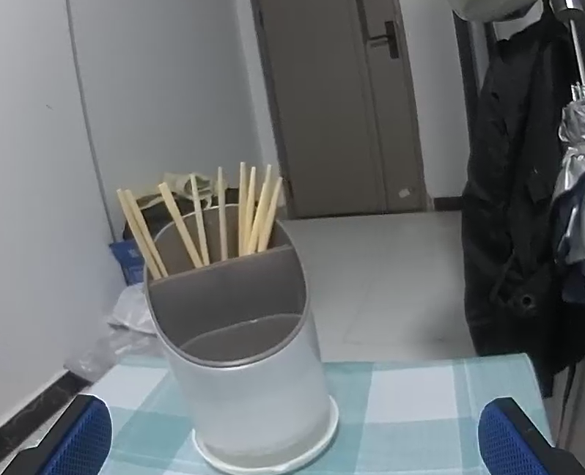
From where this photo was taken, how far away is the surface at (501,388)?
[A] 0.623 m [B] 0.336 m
[B]
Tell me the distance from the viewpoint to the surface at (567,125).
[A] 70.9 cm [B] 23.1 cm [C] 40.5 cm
[C]
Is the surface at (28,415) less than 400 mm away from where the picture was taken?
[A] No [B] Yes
[A]
